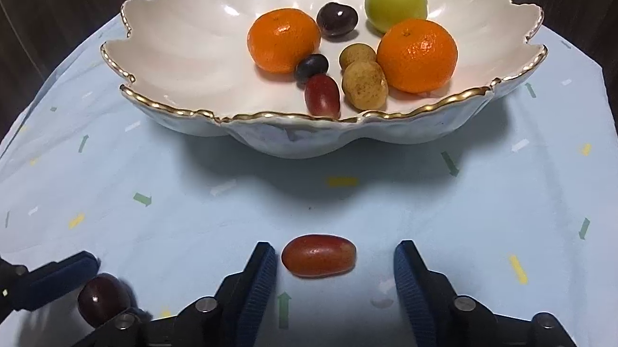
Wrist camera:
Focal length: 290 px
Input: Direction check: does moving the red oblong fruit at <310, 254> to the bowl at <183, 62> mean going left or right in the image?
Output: left
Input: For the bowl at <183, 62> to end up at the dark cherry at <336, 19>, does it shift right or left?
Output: right
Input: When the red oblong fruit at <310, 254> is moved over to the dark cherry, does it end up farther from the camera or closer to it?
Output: farther
